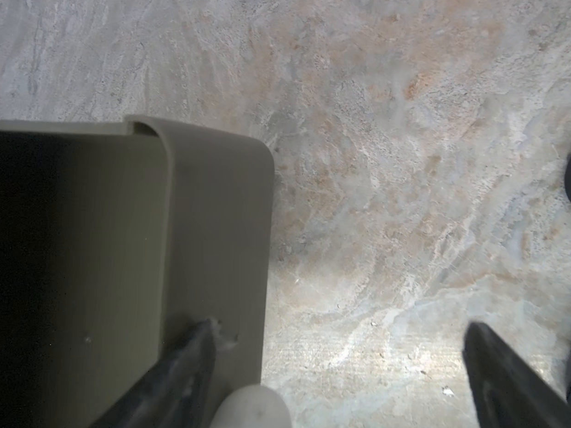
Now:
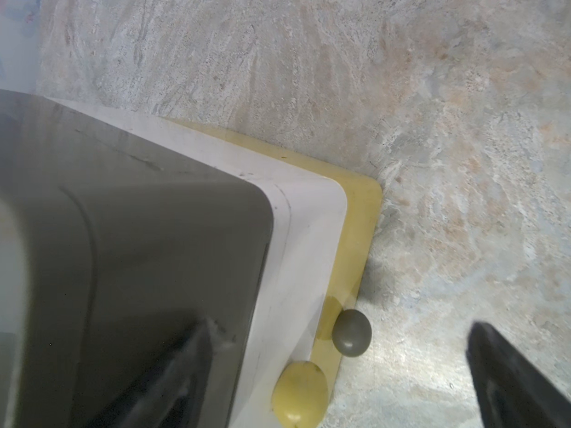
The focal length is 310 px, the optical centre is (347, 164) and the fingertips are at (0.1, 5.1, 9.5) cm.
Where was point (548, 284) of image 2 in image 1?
[390, 203]
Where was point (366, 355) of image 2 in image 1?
[271, 304]
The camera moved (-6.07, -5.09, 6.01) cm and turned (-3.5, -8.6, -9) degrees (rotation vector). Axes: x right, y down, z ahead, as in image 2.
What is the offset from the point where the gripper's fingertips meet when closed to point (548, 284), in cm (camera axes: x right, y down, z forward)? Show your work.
In image 1: (390, 203)
Lens distortion: small
Without the rotation = (390, 203) rotated by (3.5, 8.6, 9) degrees = (433, 195)
Parallax in x = 433 - 548 = -115 px
Pixels from centre = 433 - 347 = 86 px
Depth = (focal length * move right - pixels from centre * move ahead) / parallax = (310 * (-6.07) - 86 * 6.01) / (-115) = (-1881.7 - 516.86) / (-115) = -2398.56 / (-115) = 20.9 cm
Right of the camera ~ 13.6 cm
Down from the camera ~ 7.6 cm
From the fingertips = (right, down, depth) - fingertips = (13.6, 7.6, 20.9) - (0.1, 5.1, 9.5) = (13.5, 2.5, 11.4) cm
Between the fingers? no
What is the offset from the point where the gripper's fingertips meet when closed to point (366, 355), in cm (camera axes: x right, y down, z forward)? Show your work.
In image 1: (271, 304)
Lens distortion: small
Without the rotation = (271, 304) rotated by (3.5, 8.6, 9) degrees = (302, 269)
Parallax in y = 269 - 355 = -86 px
Pixels from centre = 269 - 164 = 105 px
Depth = (focal length * move down - pixels from centre * move ahead) / parallax = (310 * (-5.09) - 105 * 6.01) / (-86) = (-1577.9 - 631.05) / (-86) = -2208.95 / (-86) = 25.7 cm
Right of the camera ~ 1.6 cm
Down from the camera ~ 14.8 cm
From the fingertips = (right, down, depth) - fingertips = (1.6, 14.8, 25.7) - (0.1, 5.1, 9.5) = (1.5, 9.7, 16.2) cm
Between the fingers? no
